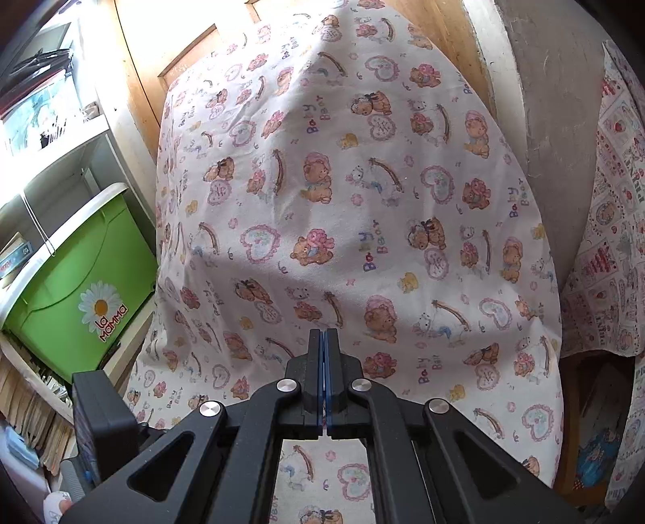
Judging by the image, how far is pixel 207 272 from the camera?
0.701ft

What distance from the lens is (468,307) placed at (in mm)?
184

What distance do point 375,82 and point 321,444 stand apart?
0.347 meters

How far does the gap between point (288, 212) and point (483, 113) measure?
0.718ft

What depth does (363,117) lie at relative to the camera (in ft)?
0.636

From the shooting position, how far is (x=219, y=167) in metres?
0.220

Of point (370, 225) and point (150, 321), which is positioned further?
point (150, 321)

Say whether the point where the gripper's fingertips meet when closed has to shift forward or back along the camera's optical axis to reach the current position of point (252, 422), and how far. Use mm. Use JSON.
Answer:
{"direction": "back", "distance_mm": 69}

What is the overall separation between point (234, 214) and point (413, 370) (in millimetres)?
218

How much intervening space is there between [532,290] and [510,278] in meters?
0.031

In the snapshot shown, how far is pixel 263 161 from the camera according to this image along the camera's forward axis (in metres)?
0.206

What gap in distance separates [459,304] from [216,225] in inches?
8.80

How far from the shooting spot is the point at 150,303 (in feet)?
1.598

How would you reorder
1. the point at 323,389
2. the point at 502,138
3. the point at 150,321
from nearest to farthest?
the point at 323,389 < the point at 502,138 < the point at 150,321

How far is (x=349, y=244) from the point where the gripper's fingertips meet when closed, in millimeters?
83

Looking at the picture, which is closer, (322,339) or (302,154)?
(322,339)

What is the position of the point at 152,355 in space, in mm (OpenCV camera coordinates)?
(-282, 140, 326)

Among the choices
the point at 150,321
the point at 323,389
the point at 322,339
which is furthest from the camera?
the point at 150,321

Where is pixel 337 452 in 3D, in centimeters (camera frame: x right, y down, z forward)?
(1.4, 16.0, 17.7)

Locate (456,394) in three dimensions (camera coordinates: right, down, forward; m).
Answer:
(0.121, 0.111, 0.181)

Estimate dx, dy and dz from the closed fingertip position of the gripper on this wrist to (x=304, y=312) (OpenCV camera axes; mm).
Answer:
(-16, -3, 72)

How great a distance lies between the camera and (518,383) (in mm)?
156

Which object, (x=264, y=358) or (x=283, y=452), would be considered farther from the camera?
(x=264, y=358)

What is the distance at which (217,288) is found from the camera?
0.723 ft

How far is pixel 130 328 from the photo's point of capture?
432 millimetres

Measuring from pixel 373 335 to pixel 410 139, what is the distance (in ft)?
0.576

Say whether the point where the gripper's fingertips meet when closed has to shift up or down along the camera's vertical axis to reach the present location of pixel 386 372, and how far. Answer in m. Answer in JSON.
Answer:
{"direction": "down", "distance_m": 0.058}
